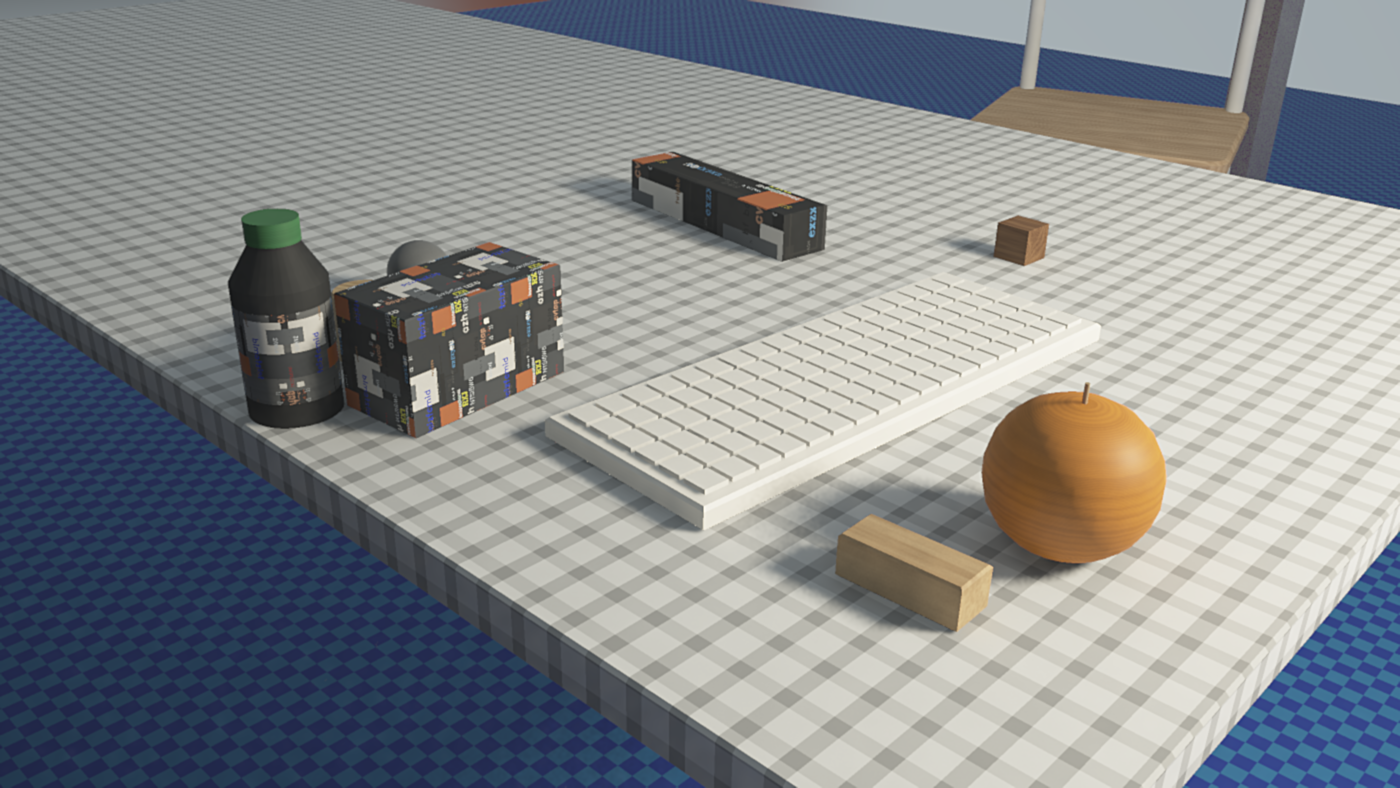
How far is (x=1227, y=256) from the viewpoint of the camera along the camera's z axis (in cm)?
99.1

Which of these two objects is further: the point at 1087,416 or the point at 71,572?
the point at 71,572

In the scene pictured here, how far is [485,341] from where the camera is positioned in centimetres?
71.4

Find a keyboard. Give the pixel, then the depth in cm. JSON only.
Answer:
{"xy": [814, 395], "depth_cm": 71.6}

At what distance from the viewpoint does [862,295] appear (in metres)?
0.90

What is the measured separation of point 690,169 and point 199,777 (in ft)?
2.85

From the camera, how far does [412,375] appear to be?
26.69 inches

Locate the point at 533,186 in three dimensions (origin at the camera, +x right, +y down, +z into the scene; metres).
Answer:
(-0.151, -0.188, 1.131)

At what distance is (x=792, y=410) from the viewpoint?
0.70 meters

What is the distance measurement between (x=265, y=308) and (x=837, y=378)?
0.32 metres

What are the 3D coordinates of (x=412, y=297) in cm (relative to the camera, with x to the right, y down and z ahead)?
(-16.0, -5.4, 69.3)

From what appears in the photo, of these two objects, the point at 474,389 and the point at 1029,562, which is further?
the point at 474,389

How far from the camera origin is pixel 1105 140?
2080 millimetres

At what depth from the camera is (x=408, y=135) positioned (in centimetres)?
128.5

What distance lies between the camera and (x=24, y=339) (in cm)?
240.4

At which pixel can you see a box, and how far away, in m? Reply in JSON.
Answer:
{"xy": [730, 205], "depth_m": 0.991}

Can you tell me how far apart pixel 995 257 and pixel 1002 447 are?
17.04 inches

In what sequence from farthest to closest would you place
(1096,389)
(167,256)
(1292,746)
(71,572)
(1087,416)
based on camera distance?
(71,572) > (1292,746) > (167,256) > (1096,389) > (1087,416)

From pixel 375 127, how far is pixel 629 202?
1.224 ft
